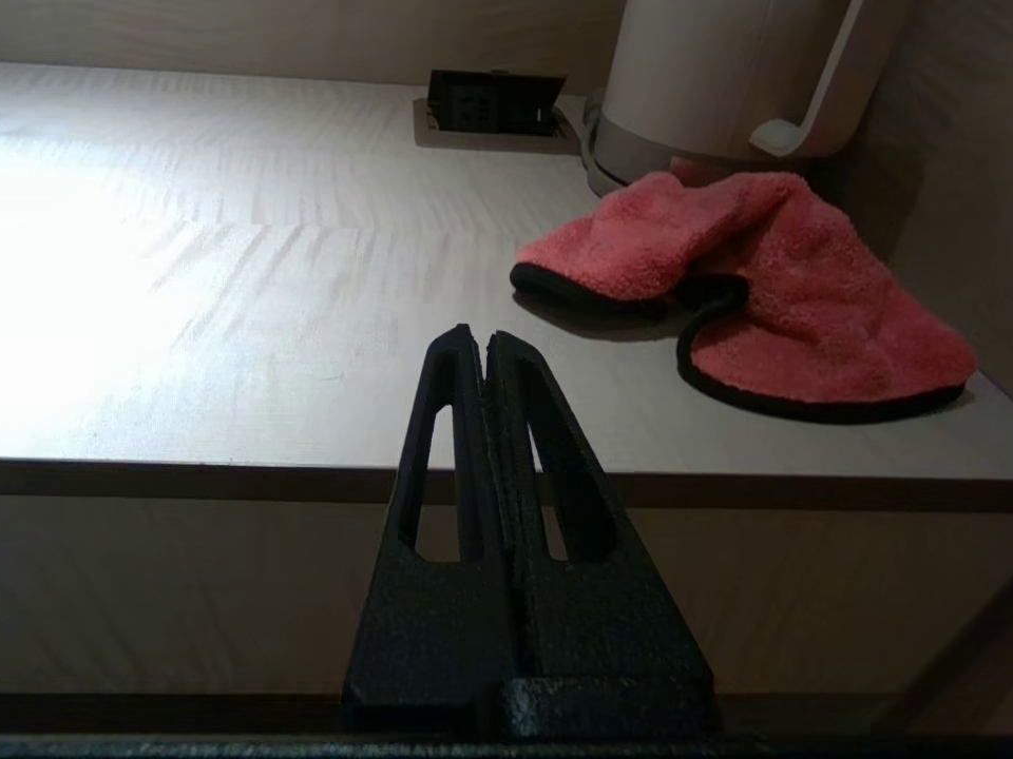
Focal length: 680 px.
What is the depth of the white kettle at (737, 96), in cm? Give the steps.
Real span ~ 16.3 cm
Edges: (604, 96), (870, 96)
Apparent span = 870 - 604 = 266 px
Depth = focal length * real span / apparent span = 680 * 16.3 / 266 = 41.7 cm
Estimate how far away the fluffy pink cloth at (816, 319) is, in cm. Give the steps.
Real span ~ 19.0 cm
Edges: (603, 200), (954, 397)
Apparent span = sqrt((954 - 603)**2 + (397 - 200)**2) = 403 px
Depth = focal length * real span / apparent span = 680 * 19.0 / 403 = 32.1 cm
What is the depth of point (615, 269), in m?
0.318
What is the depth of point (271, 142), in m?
0.519
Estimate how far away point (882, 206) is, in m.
0.401
